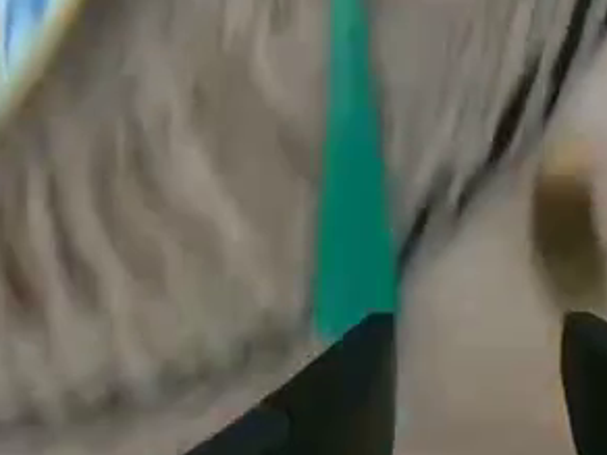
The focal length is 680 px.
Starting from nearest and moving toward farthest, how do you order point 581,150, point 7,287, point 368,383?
point 368,383
point 581,150
point 7,287

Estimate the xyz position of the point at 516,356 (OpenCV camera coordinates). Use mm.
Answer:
(50, 31, 154)

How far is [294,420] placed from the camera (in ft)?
0.226

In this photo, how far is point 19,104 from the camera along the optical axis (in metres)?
0.166

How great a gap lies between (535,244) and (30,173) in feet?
0.390

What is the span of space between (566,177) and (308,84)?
0.199 ft

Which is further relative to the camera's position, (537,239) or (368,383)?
(537,239)

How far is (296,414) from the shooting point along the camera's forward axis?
70 mm

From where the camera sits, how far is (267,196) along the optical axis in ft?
0.520

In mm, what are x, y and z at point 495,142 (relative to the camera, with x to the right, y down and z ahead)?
(42, -19, 144)

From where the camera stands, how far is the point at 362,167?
152mm

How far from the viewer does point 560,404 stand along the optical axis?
15.4 centimetres

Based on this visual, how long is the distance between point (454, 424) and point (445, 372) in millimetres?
14

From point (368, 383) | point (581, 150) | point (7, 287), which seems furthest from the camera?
point (7, 287)

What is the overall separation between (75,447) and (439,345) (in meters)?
0.100

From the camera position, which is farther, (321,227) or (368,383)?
(321,227)

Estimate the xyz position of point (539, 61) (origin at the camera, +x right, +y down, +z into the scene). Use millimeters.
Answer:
(50, -36, 138)

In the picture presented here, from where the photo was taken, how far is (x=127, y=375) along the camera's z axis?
0.585ft

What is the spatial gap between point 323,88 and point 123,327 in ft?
0.252

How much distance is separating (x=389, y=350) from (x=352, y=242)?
0.068m

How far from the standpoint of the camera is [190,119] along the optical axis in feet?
0.521

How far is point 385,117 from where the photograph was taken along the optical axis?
0.148 meters

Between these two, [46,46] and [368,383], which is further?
[46,46]
